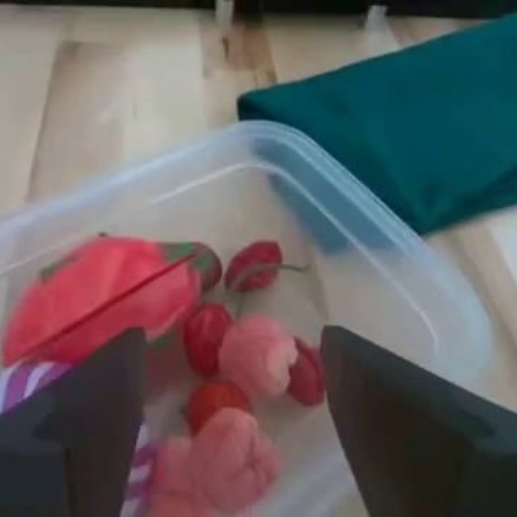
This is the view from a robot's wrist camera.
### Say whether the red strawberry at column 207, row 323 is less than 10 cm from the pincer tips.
yes

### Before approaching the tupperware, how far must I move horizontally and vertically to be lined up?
right by 1.8 cm, up by 0.9 cm

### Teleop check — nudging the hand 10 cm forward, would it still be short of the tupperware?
yes

